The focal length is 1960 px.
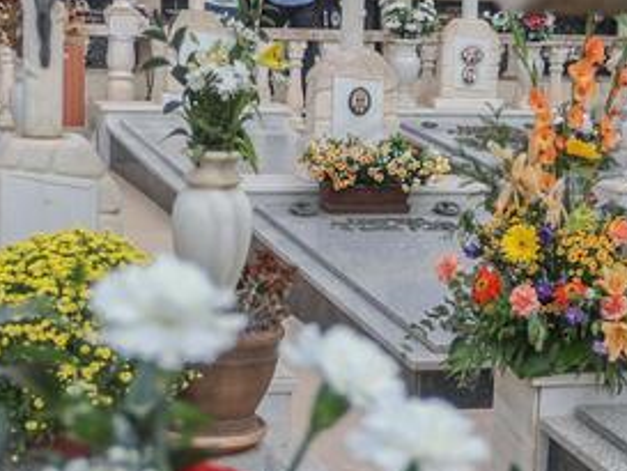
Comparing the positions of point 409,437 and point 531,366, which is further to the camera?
point 531,366

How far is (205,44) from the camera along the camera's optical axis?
6481 millimetres

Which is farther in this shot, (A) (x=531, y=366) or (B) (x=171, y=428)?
(A) (x=531, y=366)

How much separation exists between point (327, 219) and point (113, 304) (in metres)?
7.06

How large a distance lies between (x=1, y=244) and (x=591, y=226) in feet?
5.73

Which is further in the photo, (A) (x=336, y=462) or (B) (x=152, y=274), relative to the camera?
(A) (x=336, y=462)

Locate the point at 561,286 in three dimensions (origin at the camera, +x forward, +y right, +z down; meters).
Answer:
(5.10, 0.64, 0.13)

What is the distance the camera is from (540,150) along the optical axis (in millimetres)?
5196

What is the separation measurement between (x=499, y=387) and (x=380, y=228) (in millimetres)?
2960

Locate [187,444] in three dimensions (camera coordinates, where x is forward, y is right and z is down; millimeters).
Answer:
(1529, -99, 163)

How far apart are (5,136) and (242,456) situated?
165 cm

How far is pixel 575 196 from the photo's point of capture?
205 inches

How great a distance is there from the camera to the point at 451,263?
5.28 meters

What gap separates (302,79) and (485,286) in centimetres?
772

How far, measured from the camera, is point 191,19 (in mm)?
11321

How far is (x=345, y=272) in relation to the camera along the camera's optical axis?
286 inches

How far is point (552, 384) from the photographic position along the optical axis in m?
5.16

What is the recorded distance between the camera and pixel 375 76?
945 centimetres

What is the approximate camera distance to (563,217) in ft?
16.8

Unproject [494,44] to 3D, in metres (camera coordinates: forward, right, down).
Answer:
(12.20, 1.13, -1.18)

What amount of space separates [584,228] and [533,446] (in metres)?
0.59
